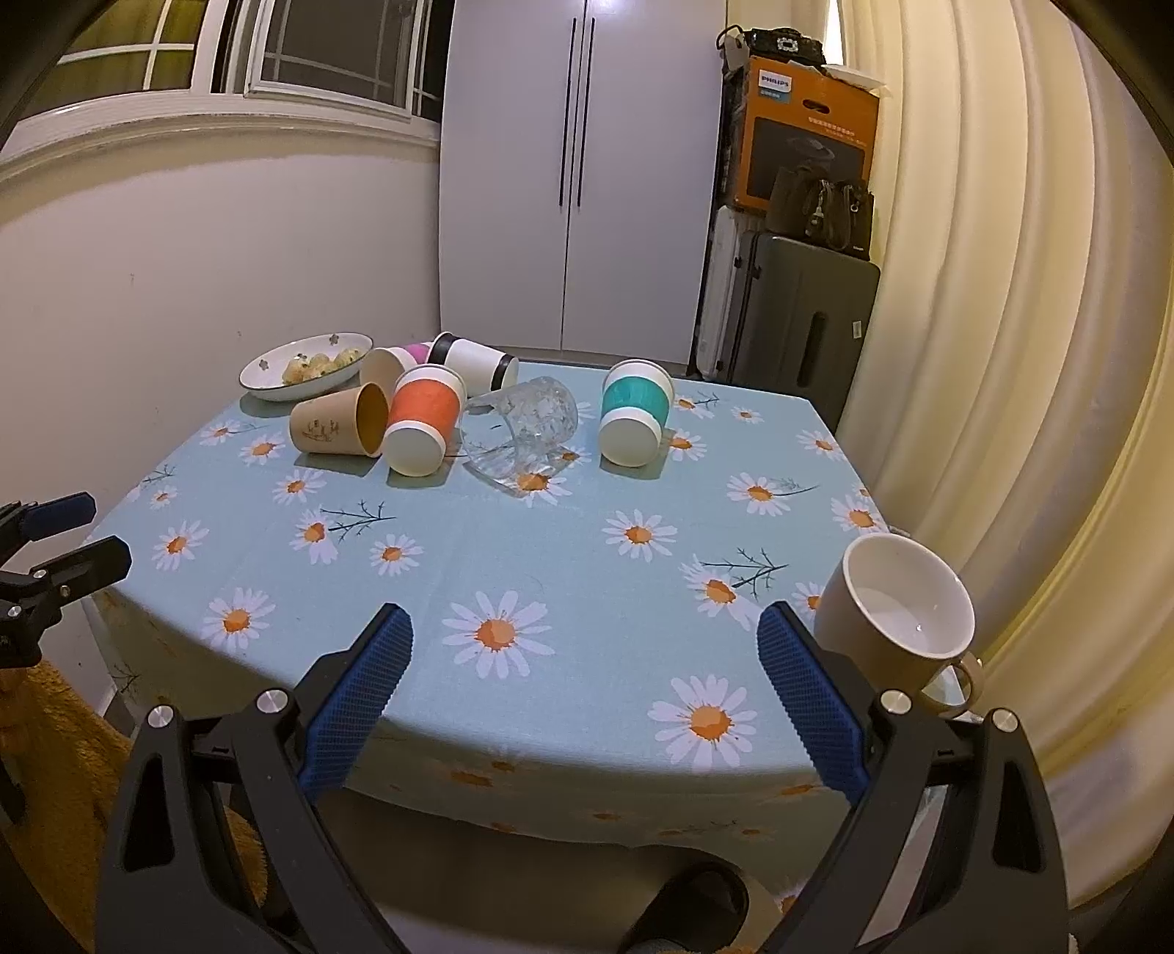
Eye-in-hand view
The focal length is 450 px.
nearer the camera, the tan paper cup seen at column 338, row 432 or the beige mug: the beige mug
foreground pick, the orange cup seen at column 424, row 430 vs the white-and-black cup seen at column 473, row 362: the orange cup
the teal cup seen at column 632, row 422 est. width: 6 centimeters
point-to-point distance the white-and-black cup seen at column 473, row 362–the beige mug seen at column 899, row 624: 47 centimeters
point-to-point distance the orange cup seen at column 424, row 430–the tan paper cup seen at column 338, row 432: 9 centimeters
